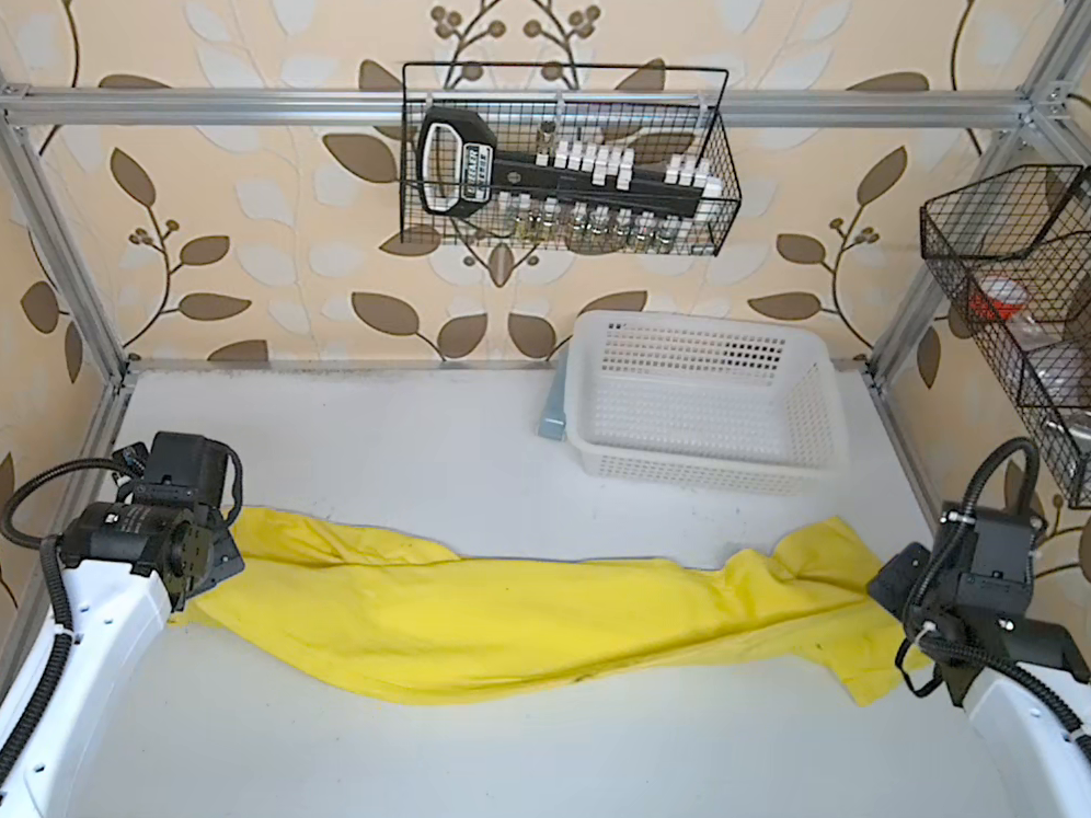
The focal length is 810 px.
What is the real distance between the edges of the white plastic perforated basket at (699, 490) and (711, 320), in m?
0.269
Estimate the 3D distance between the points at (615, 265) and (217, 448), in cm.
68.9
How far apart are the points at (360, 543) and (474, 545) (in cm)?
14.3
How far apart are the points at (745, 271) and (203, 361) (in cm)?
82.2
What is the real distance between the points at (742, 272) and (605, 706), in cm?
64.0
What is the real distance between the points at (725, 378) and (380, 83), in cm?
63.2
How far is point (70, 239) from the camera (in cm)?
109.5
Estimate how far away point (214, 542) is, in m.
0.736
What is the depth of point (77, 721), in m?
0.455
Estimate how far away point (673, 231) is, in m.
0.886
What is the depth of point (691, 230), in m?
0.882
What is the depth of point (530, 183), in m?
0.862
